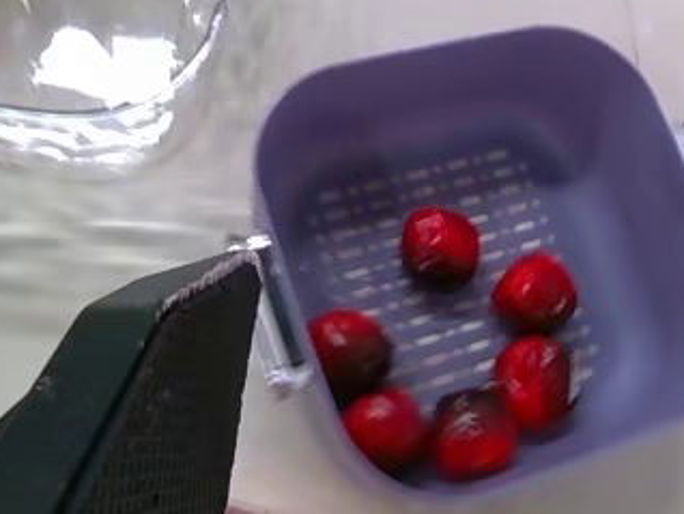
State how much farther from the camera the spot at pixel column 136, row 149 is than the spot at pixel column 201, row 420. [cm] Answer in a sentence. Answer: The additional distance from the camera to the spot at pixel column 136, row 149, beyond the spot at pixel column 201, row 420, is 23.1 centimeters.
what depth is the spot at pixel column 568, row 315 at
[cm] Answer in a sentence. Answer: The distance from the camera to the spot at pixel column 568, row 315 comes out to 31.0 centimeters.
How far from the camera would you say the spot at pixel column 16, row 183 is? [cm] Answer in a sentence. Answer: The spot at pixel column 16, row 183 is at a depth of 30.7 centimeters.
